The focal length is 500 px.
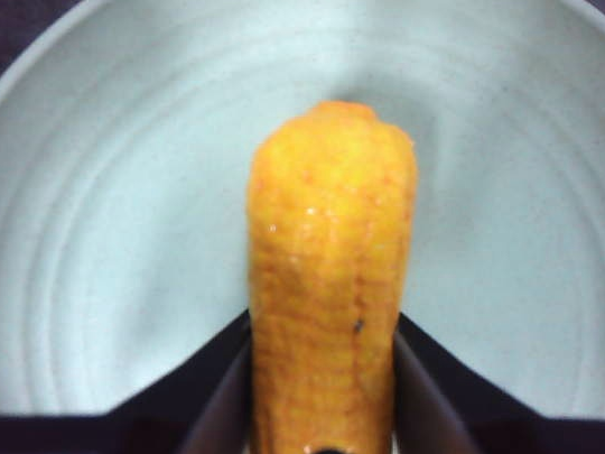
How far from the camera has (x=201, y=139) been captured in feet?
0.451

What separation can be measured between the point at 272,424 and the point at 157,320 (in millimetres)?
52

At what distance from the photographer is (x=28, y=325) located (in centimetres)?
13.8

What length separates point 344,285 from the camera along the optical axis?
0.101 metres

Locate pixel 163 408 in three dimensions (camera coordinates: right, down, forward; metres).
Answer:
(-0.022, 0.029, 0.083)

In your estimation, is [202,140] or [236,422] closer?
[236,422]

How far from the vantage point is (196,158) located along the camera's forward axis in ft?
0.453

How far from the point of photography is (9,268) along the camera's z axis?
0.134 meters

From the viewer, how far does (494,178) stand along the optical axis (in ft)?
0.447

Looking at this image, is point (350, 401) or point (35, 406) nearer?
point (350, 401)

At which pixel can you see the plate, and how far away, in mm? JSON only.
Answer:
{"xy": [100, 235], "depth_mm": 139}

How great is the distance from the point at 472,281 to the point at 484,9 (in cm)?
7.0

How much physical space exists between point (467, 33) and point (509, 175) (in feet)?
0.128

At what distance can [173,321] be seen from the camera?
14.1 centimetres

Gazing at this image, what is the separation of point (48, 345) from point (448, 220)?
11.4 cm

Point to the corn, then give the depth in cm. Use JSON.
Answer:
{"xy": [332, 268], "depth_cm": 10.1}

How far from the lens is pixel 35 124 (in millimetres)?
125

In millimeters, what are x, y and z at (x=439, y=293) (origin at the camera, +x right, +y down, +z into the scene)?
(38, 18, 139)

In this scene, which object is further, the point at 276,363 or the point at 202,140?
the point at 202,140
